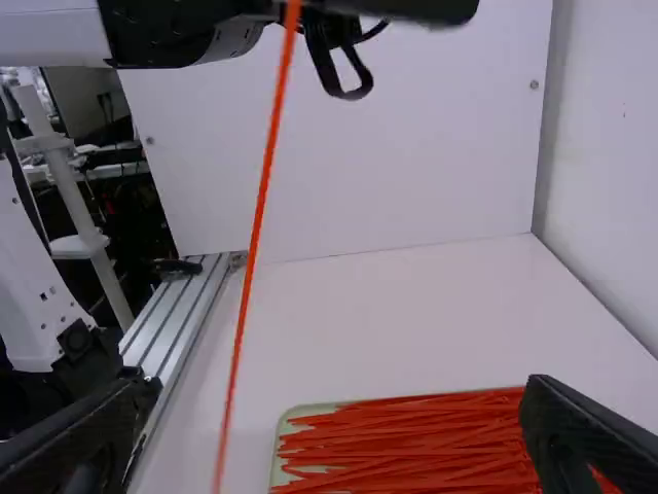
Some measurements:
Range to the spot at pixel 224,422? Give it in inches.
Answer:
20.7 in
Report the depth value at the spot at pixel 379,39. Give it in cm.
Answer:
69.5 cm
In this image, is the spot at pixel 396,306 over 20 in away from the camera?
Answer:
Yes
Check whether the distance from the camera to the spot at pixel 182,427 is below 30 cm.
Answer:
No
